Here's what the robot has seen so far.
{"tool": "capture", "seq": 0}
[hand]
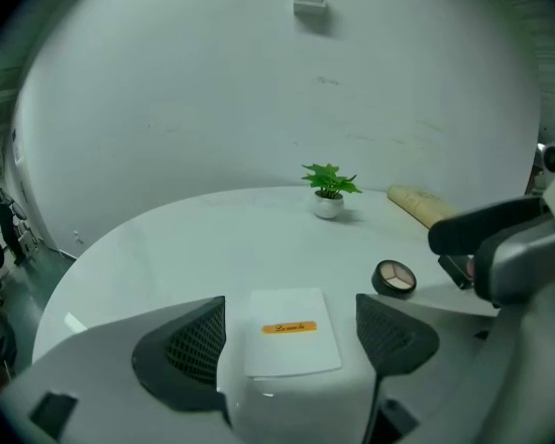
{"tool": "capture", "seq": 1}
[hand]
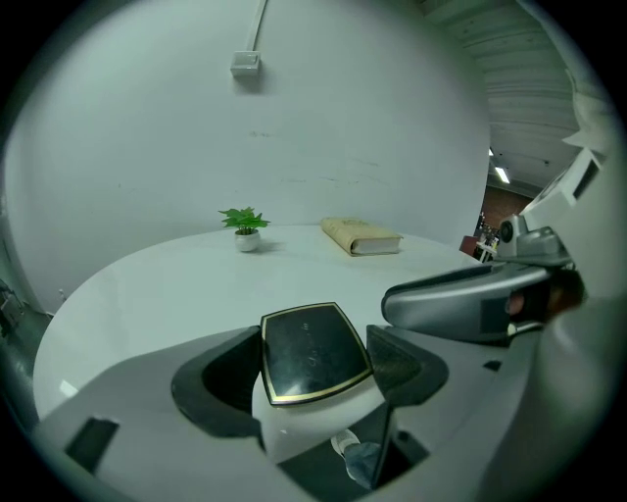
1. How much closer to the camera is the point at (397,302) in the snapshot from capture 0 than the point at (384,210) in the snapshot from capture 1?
59.0 cm
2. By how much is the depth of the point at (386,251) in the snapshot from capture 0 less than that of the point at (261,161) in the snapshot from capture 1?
24.5 cm
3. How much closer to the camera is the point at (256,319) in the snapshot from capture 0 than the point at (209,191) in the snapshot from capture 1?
30.7 cm
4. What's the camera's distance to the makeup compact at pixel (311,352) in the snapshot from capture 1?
8.3 cm
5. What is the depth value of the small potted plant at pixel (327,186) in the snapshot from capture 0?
24.1 cm
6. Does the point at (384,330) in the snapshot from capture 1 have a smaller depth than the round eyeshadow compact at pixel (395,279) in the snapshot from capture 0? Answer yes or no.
Yes
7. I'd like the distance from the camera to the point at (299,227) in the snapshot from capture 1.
53.8 cm
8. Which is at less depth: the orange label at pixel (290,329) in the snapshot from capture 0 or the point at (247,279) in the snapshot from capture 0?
The orange label at pixel (290,329) in the snapshot from capture 0
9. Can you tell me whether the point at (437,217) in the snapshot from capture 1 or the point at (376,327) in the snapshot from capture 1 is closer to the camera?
The point at (376,327) in the snapshot from capture 1
